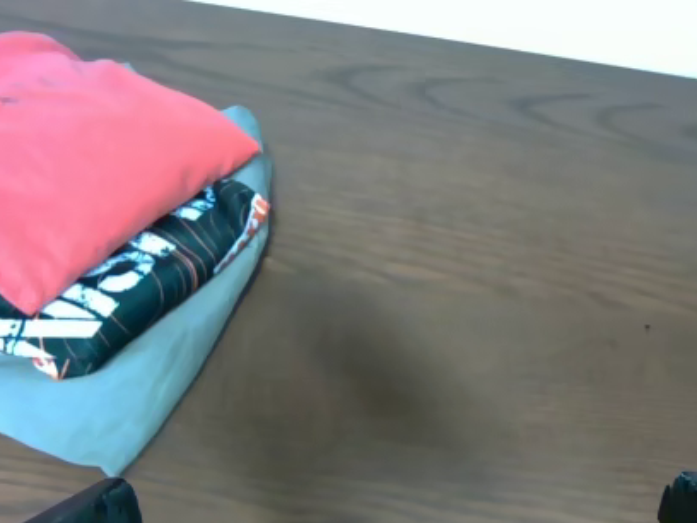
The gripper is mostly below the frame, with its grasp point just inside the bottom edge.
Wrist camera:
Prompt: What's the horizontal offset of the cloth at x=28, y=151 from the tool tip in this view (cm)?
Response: Maybe 22.5 centimetres to the left.

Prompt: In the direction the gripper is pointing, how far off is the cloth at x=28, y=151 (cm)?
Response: Still 26.6 centimetres.

